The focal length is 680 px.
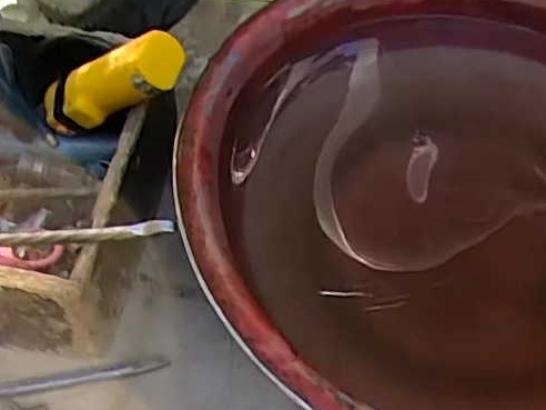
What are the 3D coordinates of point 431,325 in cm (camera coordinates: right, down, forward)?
(10.6, 8.1, 45.5)

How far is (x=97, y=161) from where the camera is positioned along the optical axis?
52.3 cm

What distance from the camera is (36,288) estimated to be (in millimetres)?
392

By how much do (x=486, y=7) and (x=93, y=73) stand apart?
0.311 meters

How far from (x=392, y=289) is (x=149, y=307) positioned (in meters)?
0.174

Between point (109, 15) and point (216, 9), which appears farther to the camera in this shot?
point (216, 9)

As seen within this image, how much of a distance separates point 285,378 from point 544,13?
1.229 ft

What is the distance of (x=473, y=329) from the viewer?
1.489 ft

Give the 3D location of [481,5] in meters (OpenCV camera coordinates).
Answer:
(0.167, -0.160, 0.538)

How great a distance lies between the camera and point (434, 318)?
1.498 ft

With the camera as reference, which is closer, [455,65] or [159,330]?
[159,330]

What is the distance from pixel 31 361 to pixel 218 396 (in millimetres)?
137

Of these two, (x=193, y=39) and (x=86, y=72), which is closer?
(x=86, y=72)

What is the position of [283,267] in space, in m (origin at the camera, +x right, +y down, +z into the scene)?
(0.007, 0.040, 0.440)

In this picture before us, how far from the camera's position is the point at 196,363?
0.463 metres

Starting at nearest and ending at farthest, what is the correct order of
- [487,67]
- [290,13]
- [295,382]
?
[295,382] < [290,13] < [487,67]

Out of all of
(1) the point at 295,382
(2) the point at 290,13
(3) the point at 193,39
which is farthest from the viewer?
(3) the point at 193,39

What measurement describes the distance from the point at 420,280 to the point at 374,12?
0.218 m

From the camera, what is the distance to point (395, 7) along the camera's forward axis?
538 millimetres

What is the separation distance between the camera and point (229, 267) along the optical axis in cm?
36.9

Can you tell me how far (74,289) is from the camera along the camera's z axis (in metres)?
0.396

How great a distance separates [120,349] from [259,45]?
0.773 ft

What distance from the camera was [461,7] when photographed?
54.0 centimetres
